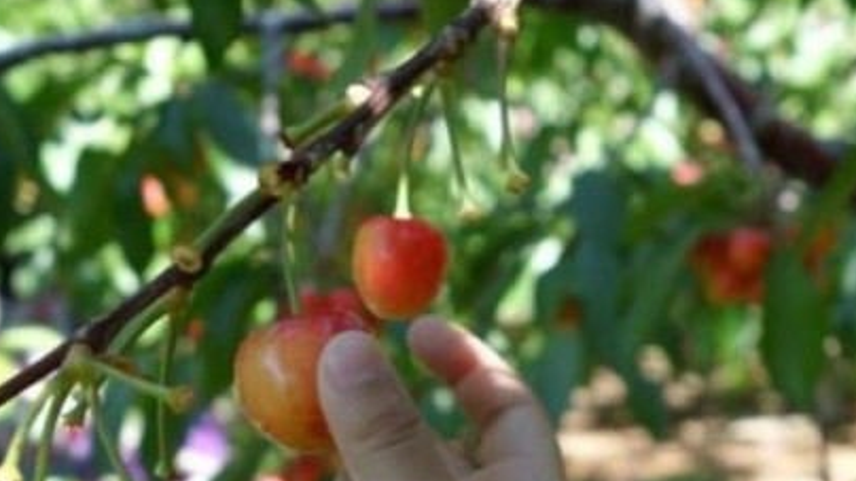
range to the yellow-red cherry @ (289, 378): 500 mm.
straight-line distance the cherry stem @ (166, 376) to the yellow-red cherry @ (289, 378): 31 mm.
